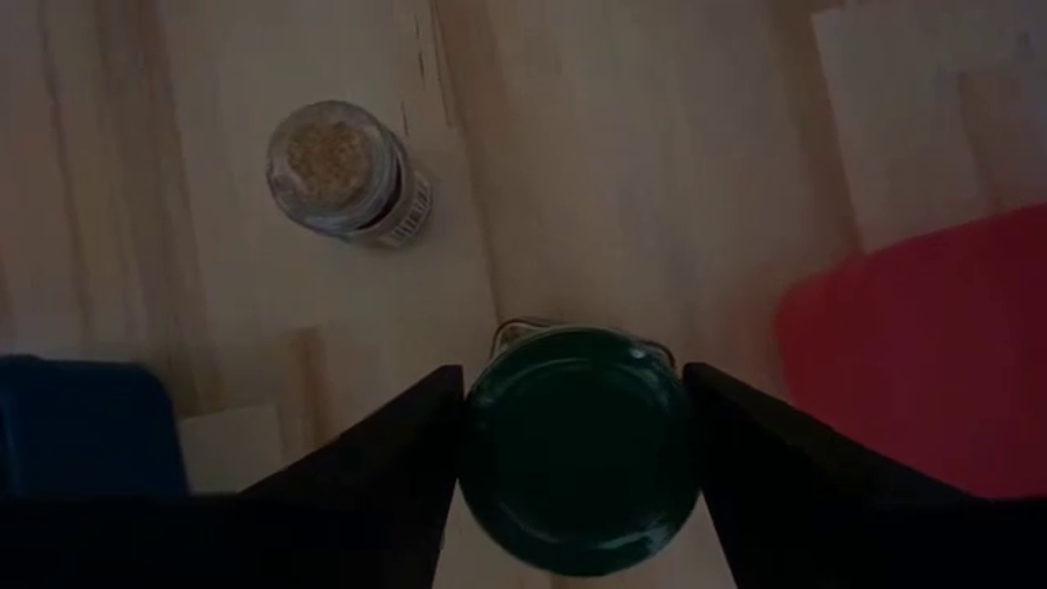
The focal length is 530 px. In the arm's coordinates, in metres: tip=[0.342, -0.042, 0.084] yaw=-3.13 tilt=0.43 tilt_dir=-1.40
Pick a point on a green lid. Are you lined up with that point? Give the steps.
Green lid: pixel (571, 467)
Where the gripper would land: (576, 391)
Offset right in the picture ~ -0.001 m
Offset up in the picture ~ -0.010 m
Picture right, in the arm's axes = (cos(yaw), sin(yaw)) = (cos(-3.13), sin(-3.13)) = (-1.000, -0.012)
Picture up, in the arm's axes = (-sin(yaw), cos(yaw)) = (0.012, -1.000)
Move = offset right * picture right + offset up * picture up = -0.001 * (-1.000, -0.012) + (-0.010) * (0.012, -1.000) = (0.001, 0.010) m
New position = tip + move = (0.342, -0.042) + (0.001, 0.010) = (0.343, -0.032) m
Length of the move = sqrt(0.001**2 + 0.010**2) = 0.010 m
Lined up (within 0.02 m)? 0.010 < 0.02, so yes
